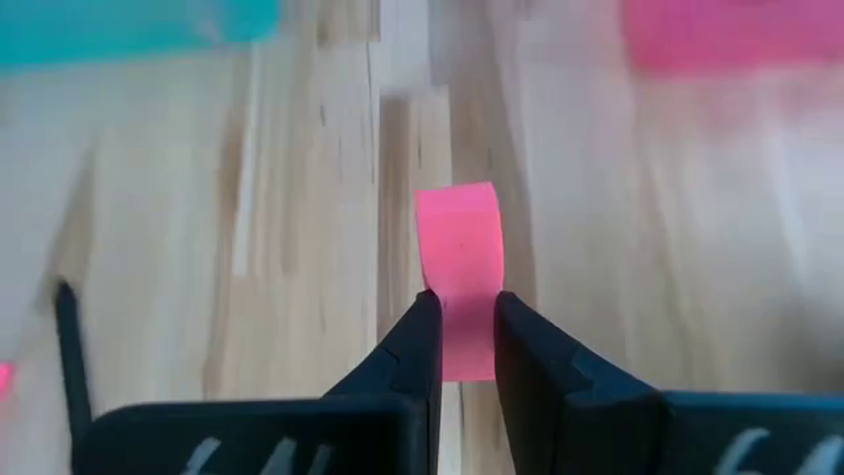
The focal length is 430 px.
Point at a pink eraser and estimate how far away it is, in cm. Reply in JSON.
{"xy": [458, 218], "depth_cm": 9.8}
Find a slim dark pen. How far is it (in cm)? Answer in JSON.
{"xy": [66, 304], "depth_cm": 24.9}
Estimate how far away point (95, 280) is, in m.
0.254
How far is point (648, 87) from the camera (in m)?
0.253
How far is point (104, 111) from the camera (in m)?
0.284
